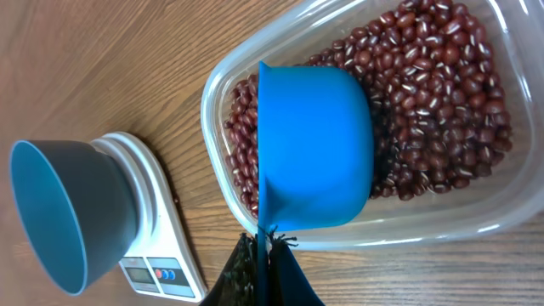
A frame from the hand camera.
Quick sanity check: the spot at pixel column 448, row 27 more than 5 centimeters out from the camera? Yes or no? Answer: yes
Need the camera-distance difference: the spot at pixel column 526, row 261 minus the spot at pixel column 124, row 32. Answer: -15.9 centimeters
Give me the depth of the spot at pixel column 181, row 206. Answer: 32.3 centimeters
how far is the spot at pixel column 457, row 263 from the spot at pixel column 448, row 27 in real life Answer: 14.6 centimeters
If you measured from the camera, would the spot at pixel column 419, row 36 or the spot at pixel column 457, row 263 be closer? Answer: the spot at pixel column 419, row 36
